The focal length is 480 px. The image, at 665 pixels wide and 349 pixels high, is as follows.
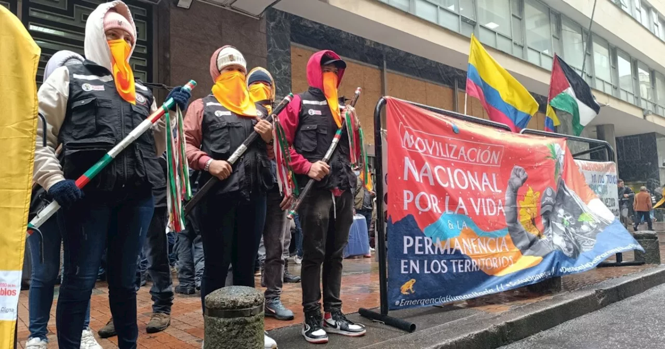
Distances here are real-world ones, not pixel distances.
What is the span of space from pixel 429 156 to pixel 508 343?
5.41 feet

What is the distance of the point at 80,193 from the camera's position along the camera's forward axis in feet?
7.43

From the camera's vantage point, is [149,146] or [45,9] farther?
[45,9]

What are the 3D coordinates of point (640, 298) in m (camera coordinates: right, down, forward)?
(3.43, 1.38, 5.32)

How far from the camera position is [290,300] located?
480 centimetres

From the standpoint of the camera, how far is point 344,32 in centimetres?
1187

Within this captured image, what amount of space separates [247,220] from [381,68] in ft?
33.9

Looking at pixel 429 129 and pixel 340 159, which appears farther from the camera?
pixel 429 129

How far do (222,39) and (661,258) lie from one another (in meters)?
8.27

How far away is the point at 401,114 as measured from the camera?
13.5ft

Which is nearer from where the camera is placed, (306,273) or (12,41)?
(12,41)

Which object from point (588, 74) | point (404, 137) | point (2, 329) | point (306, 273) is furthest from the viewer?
point (588, 74)

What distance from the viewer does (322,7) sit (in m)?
10.1

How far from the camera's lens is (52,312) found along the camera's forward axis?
4293mm

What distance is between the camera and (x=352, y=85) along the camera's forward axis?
39.2ft

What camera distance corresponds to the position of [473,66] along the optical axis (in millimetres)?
6094

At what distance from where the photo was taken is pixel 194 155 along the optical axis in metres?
3.12

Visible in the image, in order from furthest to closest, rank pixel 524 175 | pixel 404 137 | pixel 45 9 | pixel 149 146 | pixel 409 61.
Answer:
pixel 409 61, pixel 45 9, pixel 524 175, pixel 404 137, pixel 149 146

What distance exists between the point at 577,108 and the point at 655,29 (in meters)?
24.0

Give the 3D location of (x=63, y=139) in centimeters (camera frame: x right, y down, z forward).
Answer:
(-140, -18, 248)

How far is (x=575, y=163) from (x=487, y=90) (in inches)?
56.5

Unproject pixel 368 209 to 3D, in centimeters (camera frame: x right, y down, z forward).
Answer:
(75, 73, 998)

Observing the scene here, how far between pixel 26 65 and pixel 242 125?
143 cm
